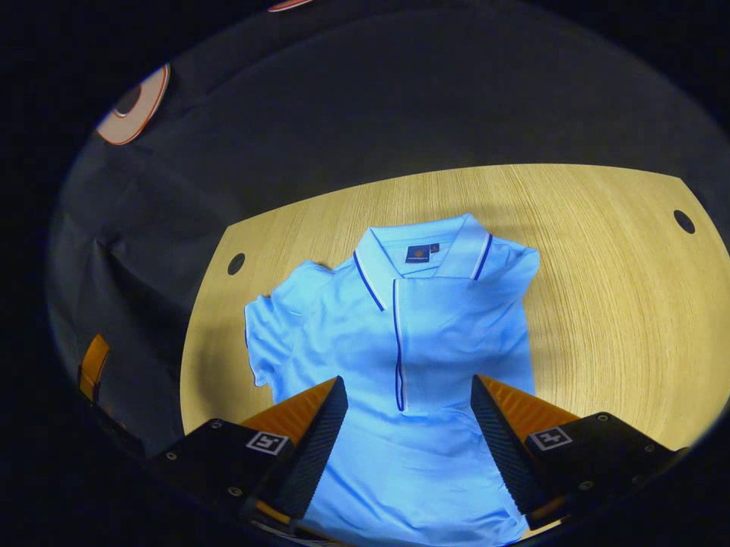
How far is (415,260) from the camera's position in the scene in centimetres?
28.3

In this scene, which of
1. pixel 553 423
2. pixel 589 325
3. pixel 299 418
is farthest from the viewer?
pixel 589 325

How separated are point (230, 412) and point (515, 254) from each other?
1.568ft

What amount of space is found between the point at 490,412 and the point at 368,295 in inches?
8.17

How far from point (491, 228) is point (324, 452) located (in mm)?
303

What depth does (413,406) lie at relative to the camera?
0.184m

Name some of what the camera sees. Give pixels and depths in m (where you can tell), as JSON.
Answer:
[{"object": "wooden table", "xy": [636, 305]}, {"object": "light blue polo shirt", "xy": [416, 334], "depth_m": 0.227}]

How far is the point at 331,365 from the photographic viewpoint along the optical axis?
25.5 centimetres

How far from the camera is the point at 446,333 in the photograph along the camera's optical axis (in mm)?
216

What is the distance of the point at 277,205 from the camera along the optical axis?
18.45 inches

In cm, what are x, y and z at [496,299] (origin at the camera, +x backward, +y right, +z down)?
(-20.6, 12.7, 2.9)

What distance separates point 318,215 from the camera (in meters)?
0.408

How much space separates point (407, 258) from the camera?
0.289 metres

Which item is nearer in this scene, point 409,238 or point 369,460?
point 369,460

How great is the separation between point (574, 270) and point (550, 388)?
0.494ft

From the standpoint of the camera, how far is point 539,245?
22.7cm

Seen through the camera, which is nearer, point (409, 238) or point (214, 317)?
point (409, 238)

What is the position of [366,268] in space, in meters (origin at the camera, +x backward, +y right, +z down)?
(-0.299, 0.001, -0.007)
